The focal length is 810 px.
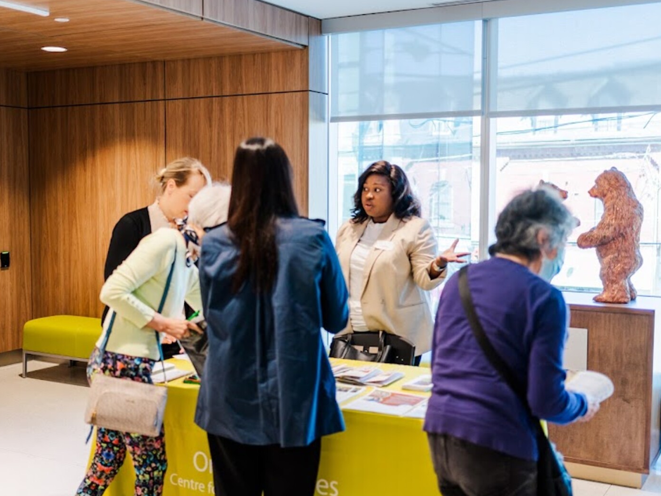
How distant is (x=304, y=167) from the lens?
6.53 meters

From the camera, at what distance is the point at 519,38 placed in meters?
5.95

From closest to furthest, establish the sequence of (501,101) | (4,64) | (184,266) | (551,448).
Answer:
(551,448) → (184,266) → (501,101) → (4,64)

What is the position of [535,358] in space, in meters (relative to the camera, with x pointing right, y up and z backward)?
(0.54, -0.29, -2.17)

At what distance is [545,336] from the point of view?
2167 millimetres

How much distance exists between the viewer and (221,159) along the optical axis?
682 cm

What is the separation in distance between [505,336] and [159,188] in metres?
1.79

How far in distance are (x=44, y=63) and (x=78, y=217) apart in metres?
1.45

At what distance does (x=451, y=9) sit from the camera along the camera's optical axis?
6.04 m

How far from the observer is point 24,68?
760 cm

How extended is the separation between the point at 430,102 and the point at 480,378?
170 inches

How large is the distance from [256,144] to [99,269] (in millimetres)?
5429

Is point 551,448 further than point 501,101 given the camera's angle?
No

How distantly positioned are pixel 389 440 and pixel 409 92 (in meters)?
3.96

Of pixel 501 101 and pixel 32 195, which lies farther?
pixel 32 195

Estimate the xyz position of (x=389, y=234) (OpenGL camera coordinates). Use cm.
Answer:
(28, 7, -395)

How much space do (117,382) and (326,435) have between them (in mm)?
857

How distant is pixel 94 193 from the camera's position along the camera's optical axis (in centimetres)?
758

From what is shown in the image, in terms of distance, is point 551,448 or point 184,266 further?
point 184,266

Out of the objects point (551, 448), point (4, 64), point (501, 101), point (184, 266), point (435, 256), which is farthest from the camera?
point (4, 64)

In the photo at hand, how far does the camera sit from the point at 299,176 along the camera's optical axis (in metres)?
6.56

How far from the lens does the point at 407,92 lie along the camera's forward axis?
20.9 ft

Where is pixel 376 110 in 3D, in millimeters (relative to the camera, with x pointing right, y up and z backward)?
(370, 1104, -6536)
